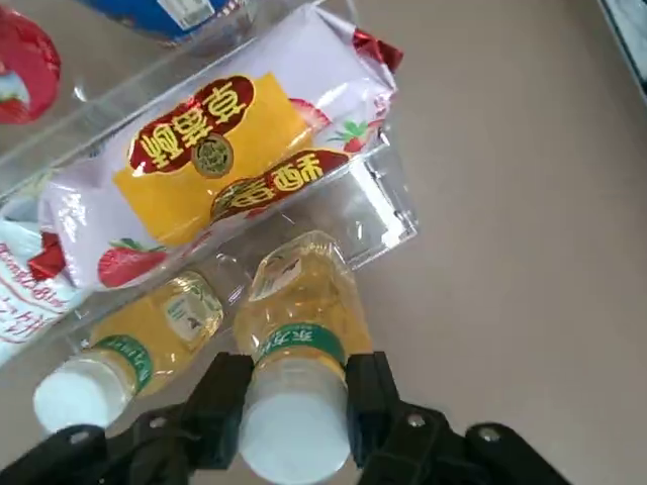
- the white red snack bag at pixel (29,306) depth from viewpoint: 0.18 meters
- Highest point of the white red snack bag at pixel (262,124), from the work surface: 0.18 meters
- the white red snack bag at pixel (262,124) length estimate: 0.16 meters
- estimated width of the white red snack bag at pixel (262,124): 0.07 meters
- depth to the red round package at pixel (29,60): 0.16 meters
